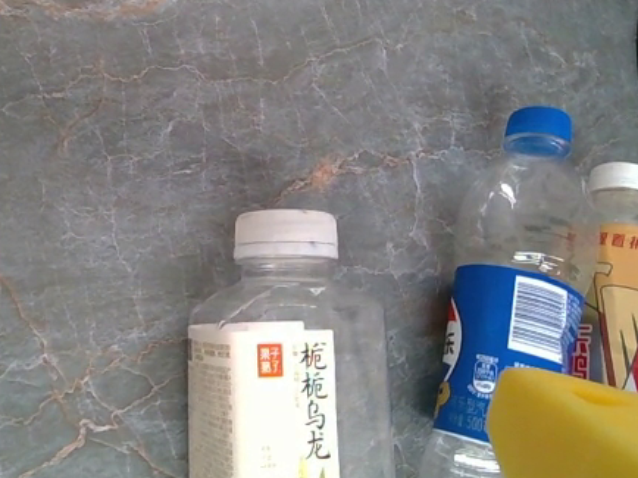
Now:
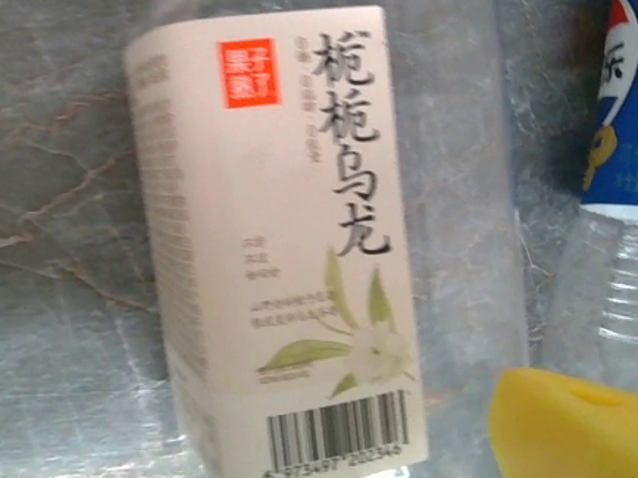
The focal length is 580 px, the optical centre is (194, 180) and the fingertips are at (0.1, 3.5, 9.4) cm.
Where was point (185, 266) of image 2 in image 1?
[226, 457]
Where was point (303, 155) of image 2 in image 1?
[292, 404]
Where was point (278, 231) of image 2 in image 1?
[277, 444]
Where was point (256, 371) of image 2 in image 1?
out of view
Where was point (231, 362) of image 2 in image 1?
out of view
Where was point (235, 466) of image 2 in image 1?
out of view
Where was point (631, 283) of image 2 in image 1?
out of view
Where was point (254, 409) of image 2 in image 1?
out of view
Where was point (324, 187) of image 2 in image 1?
[300, 421]
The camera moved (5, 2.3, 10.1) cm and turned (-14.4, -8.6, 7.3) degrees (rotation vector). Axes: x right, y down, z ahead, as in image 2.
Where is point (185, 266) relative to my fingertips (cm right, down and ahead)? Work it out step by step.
In image 1: (226, 457)
Lens distortion: small
With the camera's turn undone = (226, 457) rotated by (14.4, 8.6, -7.3) degrees = (333, 287)
Parallax in x = 333 − 185 = 148 px
Pixels from centre = 333 − 194 = 139 px
Depth = (focal length × move right − pixels from centre × move ahead) / parallax = (580 × 5 − 139 × 10.1) / 148 = (2900 − 1403.9) / 148 = 1496.1 / 148 = 10.1 cm
Right of the camera = (x − centre x) × depth / focal length = (185 − 194) × 10.1 / 580 = -0.2 cm
Down from the camera = (y − centre y) × depth / focal length = (266 − 180) × 10.1 / 580 = 1.5 cm
Offset = (right, down, depth) − fingertips = (-0.2, 1.5, 10.1) − (0.1, 3.5, 9.4) = (-0.3, -2.0, 0.7) cm
Between the fingers? no
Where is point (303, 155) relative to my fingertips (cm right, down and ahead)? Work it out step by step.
In image 1: (292, 404)
Lens distortion: small
With the camera's turn undone = (292, 404) rotated by (14.4, 8.6, -7.3) degrees = (394, 235)
Parallax in x = 394 − 303 = 91 px
Pixels from centre = 394 − 194 = 200 px
Depth = (focal length × move right − pixels from centre × move ahead) / parallax = (580 × 5 − 200 × 10.1) / 91 = (2900 − 2020) / 91 = 880 / 91 = 9.7 cm
Right of the camera = (x − centre x) × depth / focal length = (303 − 194) × 9.7 / 580 = 1.8 cm
Down from the camera = (y − centre y) × depth / focal length = (155 − 180) × 9.7 / 580 = -0.4 cm
Offset = (right, down, depth) − fingertips = (1.8, -0.4, 9.7) − (0.1, 3.5, 9.4) = (1.7, -3.9, 0.3) cm
Between the fingers? no
